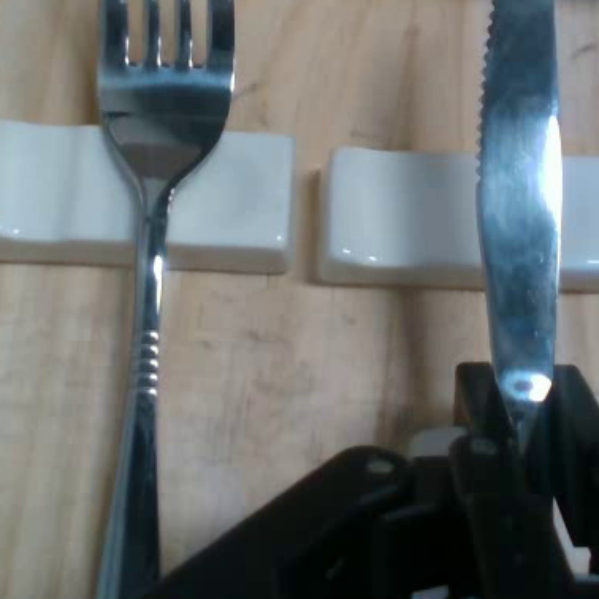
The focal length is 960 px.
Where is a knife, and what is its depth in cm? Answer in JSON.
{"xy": [520, 186], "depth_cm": 17.6}
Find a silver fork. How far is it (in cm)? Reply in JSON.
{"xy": [157, 122], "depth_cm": 22.8}
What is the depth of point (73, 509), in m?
0.219
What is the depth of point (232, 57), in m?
0.234
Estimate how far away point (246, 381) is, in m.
0.232
